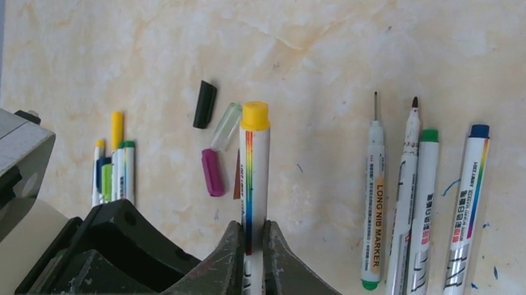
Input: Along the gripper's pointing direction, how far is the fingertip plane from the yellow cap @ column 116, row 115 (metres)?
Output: 0.219 metres.
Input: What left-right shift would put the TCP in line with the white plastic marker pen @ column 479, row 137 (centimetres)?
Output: Right: 12.2 centimetres.
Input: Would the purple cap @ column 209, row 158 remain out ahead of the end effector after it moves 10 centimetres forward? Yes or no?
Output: Yes.
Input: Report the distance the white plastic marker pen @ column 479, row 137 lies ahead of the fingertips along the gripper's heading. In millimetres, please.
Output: 61 millimetres.
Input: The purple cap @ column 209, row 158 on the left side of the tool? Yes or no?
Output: Yes.
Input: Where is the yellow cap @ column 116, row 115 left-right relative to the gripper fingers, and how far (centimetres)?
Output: Left: 15.8 centimetres.
